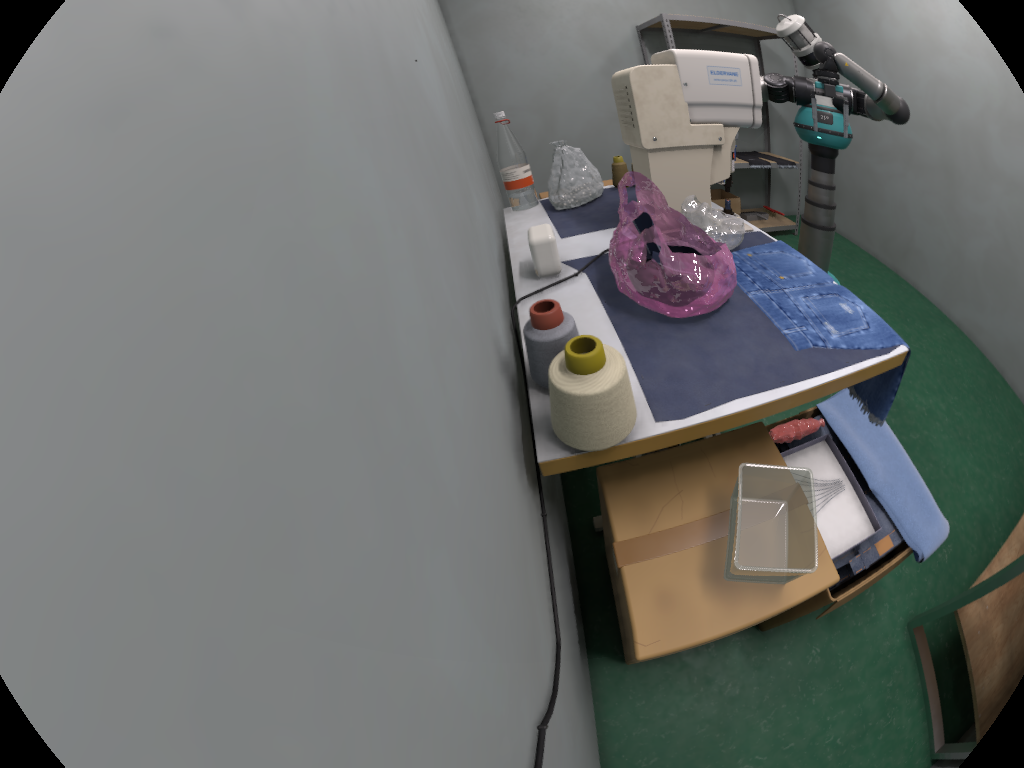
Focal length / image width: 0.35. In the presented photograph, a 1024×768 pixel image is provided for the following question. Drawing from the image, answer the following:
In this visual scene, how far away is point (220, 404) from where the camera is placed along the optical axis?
2.45 inches

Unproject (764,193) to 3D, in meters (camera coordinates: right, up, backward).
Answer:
(2.256, 1.702, -2.285)

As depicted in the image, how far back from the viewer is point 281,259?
3.60 inches

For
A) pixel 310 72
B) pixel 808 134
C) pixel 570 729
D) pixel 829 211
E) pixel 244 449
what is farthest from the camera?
pixel 829 211

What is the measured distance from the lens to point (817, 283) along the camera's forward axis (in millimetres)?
519

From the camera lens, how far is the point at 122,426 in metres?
0.035

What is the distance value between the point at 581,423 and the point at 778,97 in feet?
4.569

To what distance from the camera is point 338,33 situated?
0.128 m

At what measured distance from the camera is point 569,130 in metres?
2.054

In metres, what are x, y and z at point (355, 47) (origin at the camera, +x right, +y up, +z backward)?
(-0.112, 0.241, -0.154)

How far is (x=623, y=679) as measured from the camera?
0.708 metres

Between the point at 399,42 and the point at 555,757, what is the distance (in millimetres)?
826

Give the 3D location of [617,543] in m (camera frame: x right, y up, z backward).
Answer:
(0.178, -0.270, -0.541)

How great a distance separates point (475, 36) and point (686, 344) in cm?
252.6

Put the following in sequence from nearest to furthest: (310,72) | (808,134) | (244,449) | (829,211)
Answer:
1. (244,449)
2. (310,72)
3. (808,134)
4. (829,211)

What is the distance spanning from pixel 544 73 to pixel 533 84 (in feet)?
0.382

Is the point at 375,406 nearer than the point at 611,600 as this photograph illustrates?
Yes

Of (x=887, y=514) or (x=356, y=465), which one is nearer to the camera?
(x=356, y=465)

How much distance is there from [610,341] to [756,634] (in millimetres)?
959

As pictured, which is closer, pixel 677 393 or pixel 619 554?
pixel 677 393

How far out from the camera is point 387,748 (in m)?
0.065

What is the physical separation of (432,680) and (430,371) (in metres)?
0.167

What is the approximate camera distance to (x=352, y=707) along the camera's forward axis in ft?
0.211
